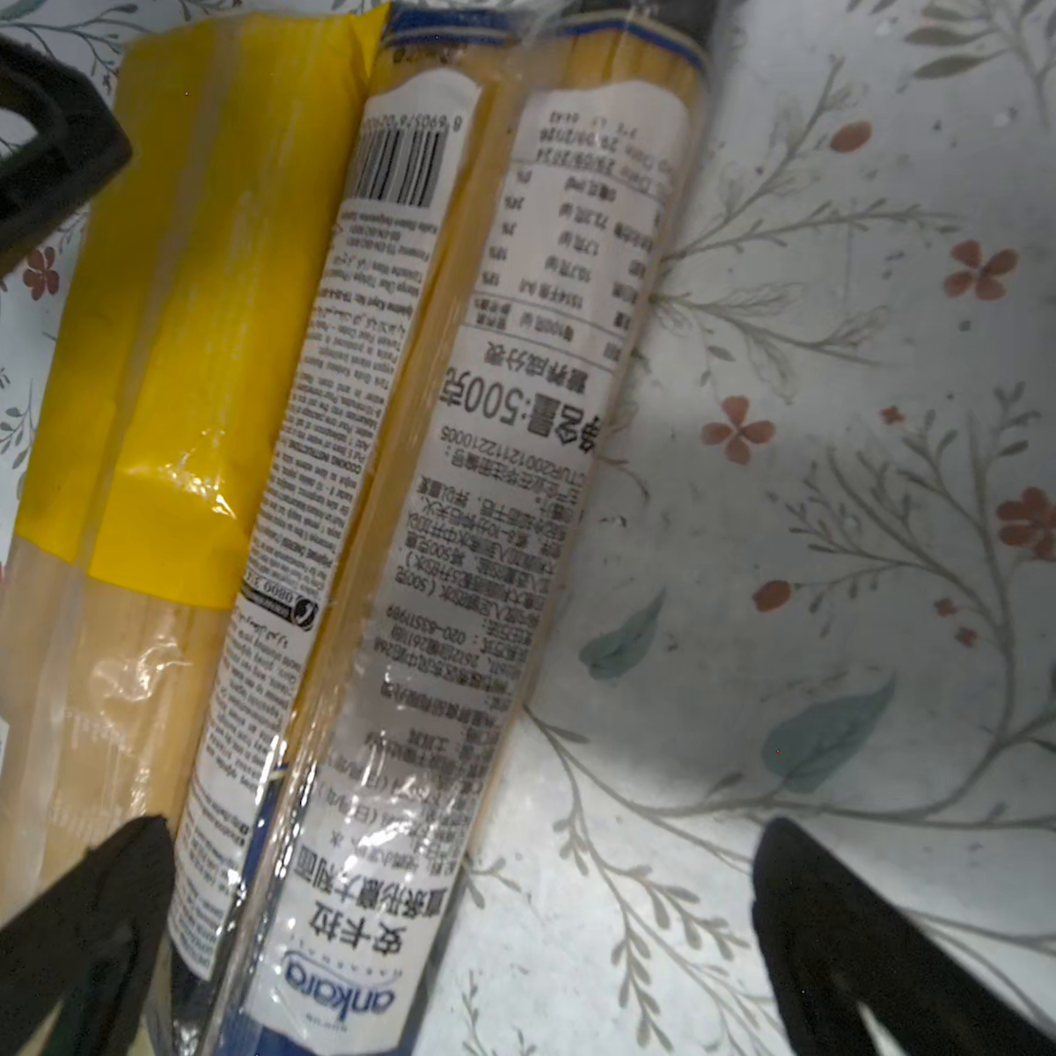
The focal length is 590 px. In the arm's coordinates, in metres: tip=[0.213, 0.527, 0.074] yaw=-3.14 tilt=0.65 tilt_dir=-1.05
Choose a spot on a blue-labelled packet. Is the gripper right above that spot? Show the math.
Blue-labelled packet: at (378, 546)
Going straight down, the gripper lands at: (539, 748)
Offset right in the image: about -0.030 m
Offset up in the image: about 0.047 m
Image right, in the arm's axes = (cos(yaw), sin(yaw)) = (cos(-3.14), sin(-3.14)) = (-1.000, -0.002)
Image up, in the arm's axes = (-sin(yaw), cos(yaw)) = (0.002, -1.000)
Move = offset right * image right + offset up * image up = -0.030 * (-1.000, -0.002) + 0.047 * (0.002, -1.000) = (0.030, -0.047) m
Goal = tip + move = (0.213, 0.527) + (0.030, -0.047) = (0.243, 0.480) m
Distance to move = sqrt(0.030^2 + (-0.047)^2) = 0.056 m
Lined up (within 0.02 m)? 0.056 >= 0.02, so no
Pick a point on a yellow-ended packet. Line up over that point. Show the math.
Yellow-ended packet: at (160, 367)
Going straight down, the gripper lands at: (539, 748)
Offset right in the image: about -0.092 m
Offset up in the image: about 0.091 m
Image right, in the arm's axes = (cos(yaw), sin(yaw)) = (cos(-3.14), sin(-3.14)) = (-1.000, -0.002)
Image up, in the arm's axes = (-sin(yaw), cos(yaw)) = (0.002, -1.000)
Move = offset right * image right + offset up * image up = -0.092 * (-1.000, -0.002) + 0.091 * (0.002, -1.000) = (0.092, -0.091) m
Goal = tip + move = (0.213, 0.527) + (0.092, -0.091) = (0.305, 0.436) m
Distance to move = sqrt(0.092^2 + (-0.091)^2) = 0.129 m
Already lined up (within 0.02 m)? 0.129 >= 0.02, so no
